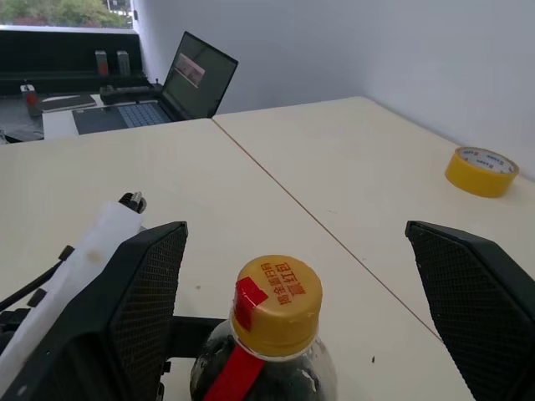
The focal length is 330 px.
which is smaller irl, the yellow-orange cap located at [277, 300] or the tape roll yellow-orange cap
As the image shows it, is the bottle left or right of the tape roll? left
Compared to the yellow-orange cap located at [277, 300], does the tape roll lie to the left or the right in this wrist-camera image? right
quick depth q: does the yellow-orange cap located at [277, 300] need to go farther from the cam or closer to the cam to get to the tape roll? farther
